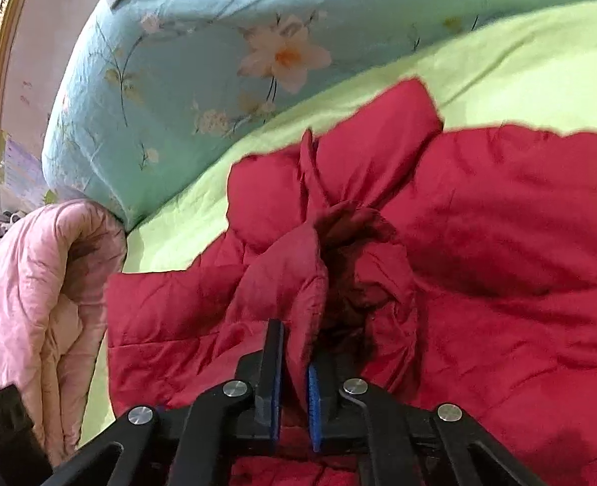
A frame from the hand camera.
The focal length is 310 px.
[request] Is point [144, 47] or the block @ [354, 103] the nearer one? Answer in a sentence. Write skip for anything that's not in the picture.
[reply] skip
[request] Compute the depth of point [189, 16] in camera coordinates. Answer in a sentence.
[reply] Point [189, 16] sits 0.275 meters from the camera.
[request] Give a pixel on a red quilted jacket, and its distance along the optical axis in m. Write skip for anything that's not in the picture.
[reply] [509, 224], 0.121 meters
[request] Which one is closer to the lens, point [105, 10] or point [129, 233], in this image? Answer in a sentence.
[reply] Comparing point [105, 10] and point [129, 233], the smaller distance from the camera belongs to point [105, 10].
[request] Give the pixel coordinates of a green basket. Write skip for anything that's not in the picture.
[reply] skip
